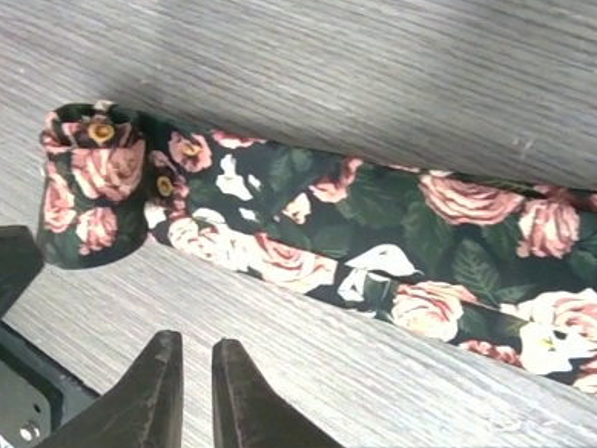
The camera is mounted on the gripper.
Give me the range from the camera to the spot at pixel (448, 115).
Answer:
17.4 cm
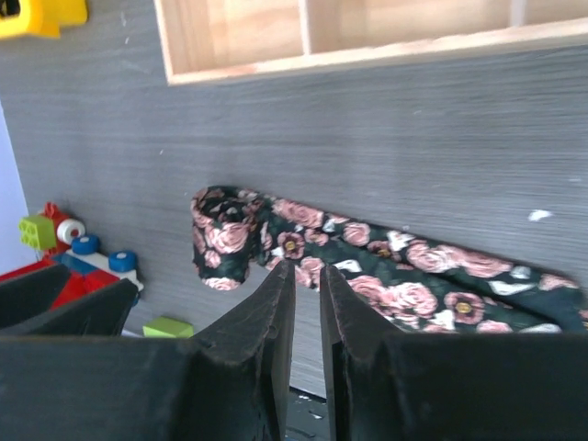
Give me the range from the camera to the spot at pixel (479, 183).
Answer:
24.2 cm
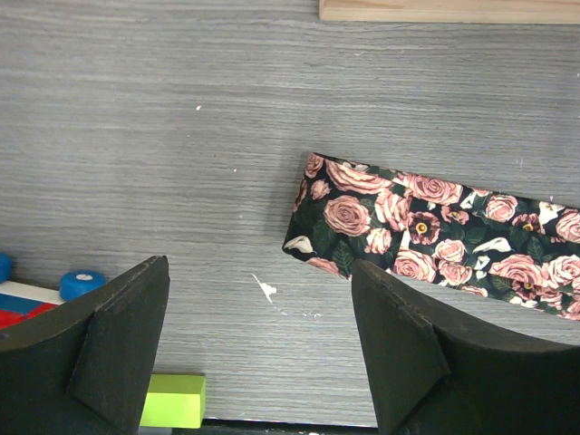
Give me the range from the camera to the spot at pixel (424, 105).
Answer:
25.4 cm
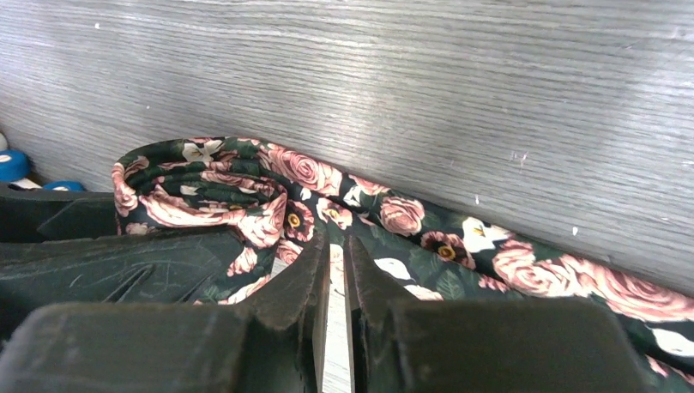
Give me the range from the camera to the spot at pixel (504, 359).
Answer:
3.1 cm
